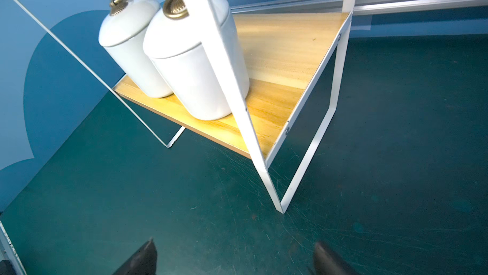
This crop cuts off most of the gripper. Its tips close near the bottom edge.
the white canister near (122, 30) left/right of gripper = Left
